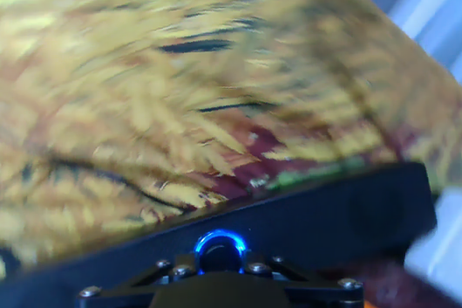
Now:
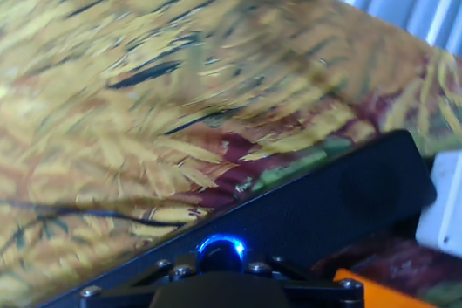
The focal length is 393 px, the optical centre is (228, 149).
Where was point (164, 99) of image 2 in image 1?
[207, 75]
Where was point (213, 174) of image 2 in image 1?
[233, 162]
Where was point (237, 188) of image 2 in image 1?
[252, 182]
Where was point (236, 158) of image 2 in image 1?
[259, 152]
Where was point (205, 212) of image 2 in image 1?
[215, 200]
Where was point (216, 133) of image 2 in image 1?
[248, 123]
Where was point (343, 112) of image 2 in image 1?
[372, 135]
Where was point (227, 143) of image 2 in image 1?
[254, 135]
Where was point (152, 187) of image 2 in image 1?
[171, 159]
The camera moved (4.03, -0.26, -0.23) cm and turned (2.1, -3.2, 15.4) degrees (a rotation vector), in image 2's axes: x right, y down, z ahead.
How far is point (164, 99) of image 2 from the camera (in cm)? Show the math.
In image 1: (207, 75)
Lens distortion: small
Corrected for the turn = (207, 75) rotated by (-2.1, 3.2, -15.4) degrees = (212, 95)
Shift in x = 212 − 164 = 48 px
Pixels from centre = 212 − 228 = -16 px
Depth = (focal length × move right − pixels from centre × move ahead) / shift = (393 × 4.03 − (-16) × (-0.23)) / 48 = (1583.79 − 3.68) / 48 = 1580.11 / 48 = 32.9 cm
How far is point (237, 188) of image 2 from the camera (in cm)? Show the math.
In image 1: (252, 182)
Lens distortion: small
Corrected for the turn = (252, 182) rotated by (-2.1, 3.2, -15.4) degrees = (284, 186)
Shift in x = 284 − 237 = 47 px
Pixels from centre = 284 − 228 = 56 px
Depth = (focal length × move right − pixels from centre × move ahead) / shift = (393 × 4.03 − 56 × (-0.23)) / 47 = (1583.79 − (-12.88)) / 47 = 1596.67 / 47 = 34.0 cm
